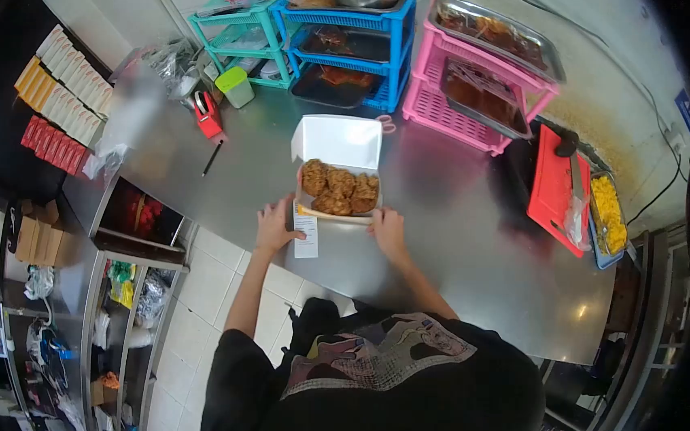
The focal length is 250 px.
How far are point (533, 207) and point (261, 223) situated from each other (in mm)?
658

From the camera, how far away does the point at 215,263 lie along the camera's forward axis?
1393 millimetres

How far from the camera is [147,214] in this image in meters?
1.102

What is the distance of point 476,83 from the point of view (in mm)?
450

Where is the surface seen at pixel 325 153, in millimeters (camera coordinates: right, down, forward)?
(-45, -143, 562)

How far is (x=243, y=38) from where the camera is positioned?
619 mm

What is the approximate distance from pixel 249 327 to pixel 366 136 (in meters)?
0.446

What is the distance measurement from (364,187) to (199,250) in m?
1.310

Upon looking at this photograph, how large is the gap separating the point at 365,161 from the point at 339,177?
0.232 ft

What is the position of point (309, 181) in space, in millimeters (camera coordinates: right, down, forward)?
(-81, -78, 567)

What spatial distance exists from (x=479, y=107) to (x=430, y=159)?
0.832 ft

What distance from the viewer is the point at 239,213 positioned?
108.3 cm

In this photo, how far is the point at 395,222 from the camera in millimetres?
475

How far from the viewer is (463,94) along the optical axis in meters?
0.439

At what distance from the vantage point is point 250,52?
0.582m

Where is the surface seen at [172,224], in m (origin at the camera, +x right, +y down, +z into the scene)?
(-1.191, 0.065, 1.437)

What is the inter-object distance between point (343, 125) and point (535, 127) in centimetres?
62.2

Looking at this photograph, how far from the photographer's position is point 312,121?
0.532 meters
